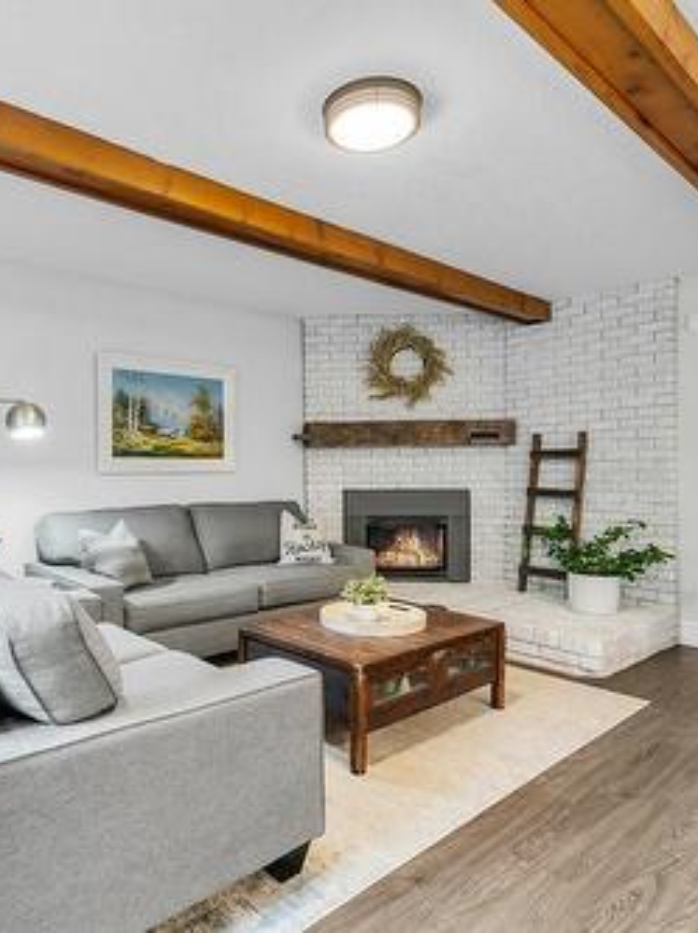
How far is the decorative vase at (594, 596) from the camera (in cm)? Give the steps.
Endpoints: (566, 593), (622, 593)
Physical size ≈ 35.5 cm
Size in the image = 622 − 566 = 56 px
Focal length ≈ 660 px
Distance from the camera = focal length × physical size ÷ size in the image = 660 × 35.5 ÷ 56 = 418.4 cm
